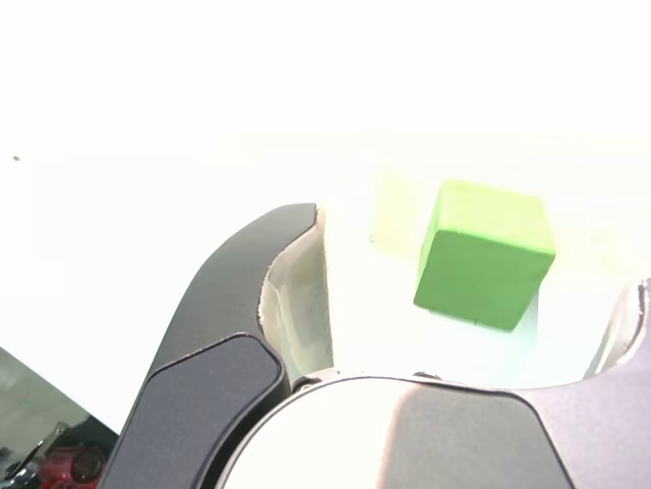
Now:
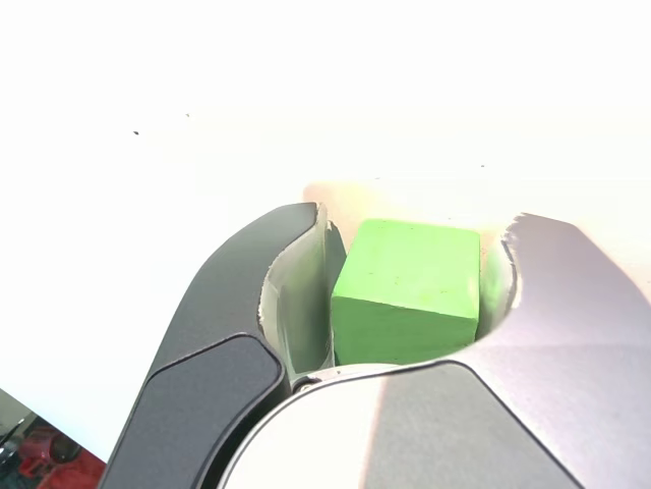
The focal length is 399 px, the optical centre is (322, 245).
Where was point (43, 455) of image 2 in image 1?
[64, 476]
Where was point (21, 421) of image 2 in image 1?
[41, 442]
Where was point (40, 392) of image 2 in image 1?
[96, 388]
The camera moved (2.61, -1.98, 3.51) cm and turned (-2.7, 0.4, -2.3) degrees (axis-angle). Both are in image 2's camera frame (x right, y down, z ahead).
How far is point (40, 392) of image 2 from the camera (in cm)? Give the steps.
In image 1: (96, 388)
Lens distortion: small
Corrected for the turn = (96, 388) rotated by (2.7, -0.4, 2.3) degrees = (91, 359)
Disparity in x = 91 - 40 = 51 px
Pixels from centre = 91 - 322 = -231 px
Depth = (focal length × move right - pixels from centre × move ahead) / disparity = (399 × 2.61 - (-231) × 3.51) / 51 = (1041.39 - (-810.81)) / 51 = 1852.2 / 51 = 36.3 cm
